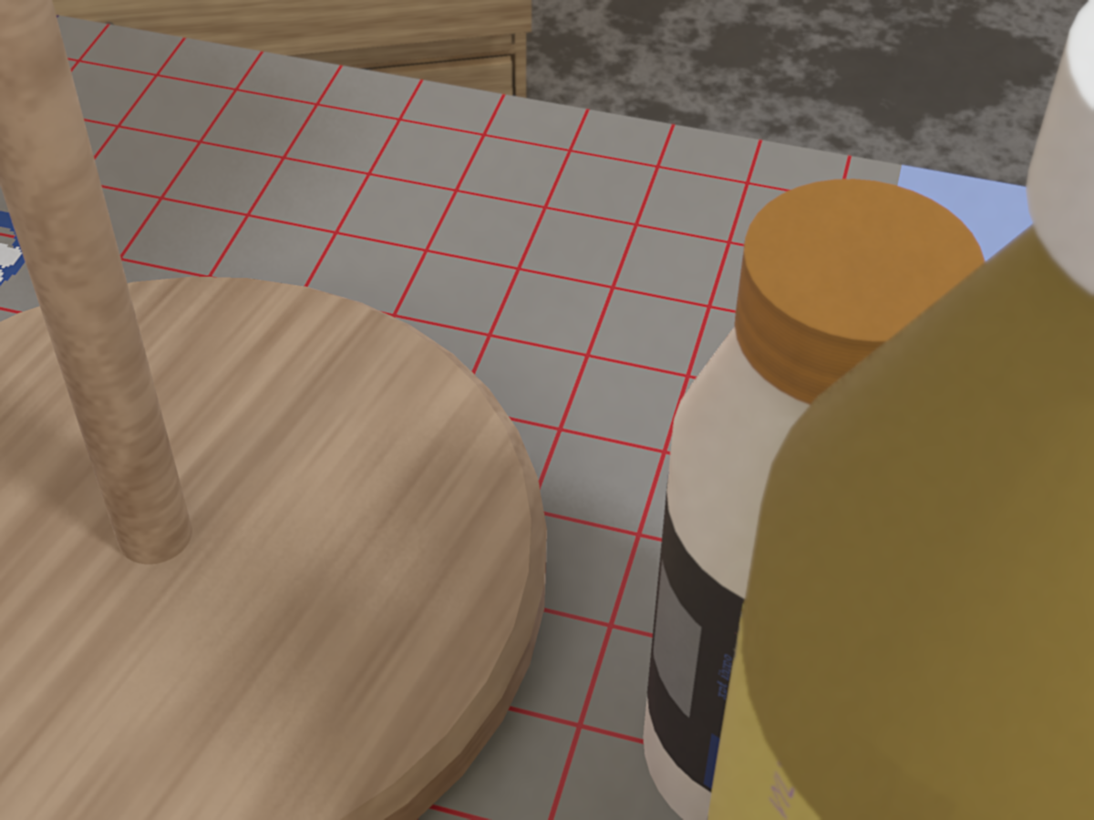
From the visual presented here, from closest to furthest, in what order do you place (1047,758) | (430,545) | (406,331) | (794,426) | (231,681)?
(1047,758) < (794,426) < (231,681) < (430,545) < (406,331)

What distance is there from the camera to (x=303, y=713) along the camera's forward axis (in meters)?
0.273

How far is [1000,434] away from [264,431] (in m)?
0.211

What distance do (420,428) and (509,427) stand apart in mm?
18

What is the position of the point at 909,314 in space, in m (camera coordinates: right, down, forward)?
(0.044, -0.011, 0.190)

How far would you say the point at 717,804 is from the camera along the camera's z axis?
0.189 m

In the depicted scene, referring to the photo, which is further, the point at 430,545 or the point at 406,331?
the point at 406,331

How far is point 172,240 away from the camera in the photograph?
375 mm

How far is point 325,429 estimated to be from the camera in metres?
0.317

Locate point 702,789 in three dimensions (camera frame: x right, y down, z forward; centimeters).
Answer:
(2.6, 6.3, 26.3)

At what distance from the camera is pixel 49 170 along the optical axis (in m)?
0.225

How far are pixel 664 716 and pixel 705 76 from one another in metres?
1.631

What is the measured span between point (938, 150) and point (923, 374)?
1.671 meters

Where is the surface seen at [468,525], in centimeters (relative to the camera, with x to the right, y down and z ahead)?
(-1.5, 2.2, 30.1)

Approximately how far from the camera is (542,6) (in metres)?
1.917

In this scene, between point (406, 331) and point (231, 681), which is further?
point (406, 331)

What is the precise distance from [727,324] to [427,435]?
0.081 meters

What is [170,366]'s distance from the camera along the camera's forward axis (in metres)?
0.328

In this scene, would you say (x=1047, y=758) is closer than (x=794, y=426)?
Yes

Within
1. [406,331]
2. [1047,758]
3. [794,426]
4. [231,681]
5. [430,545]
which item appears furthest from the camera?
[406,331]

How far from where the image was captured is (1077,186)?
0.370 ft

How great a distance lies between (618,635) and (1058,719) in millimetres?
174

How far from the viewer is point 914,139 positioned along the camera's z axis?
1.747 meters
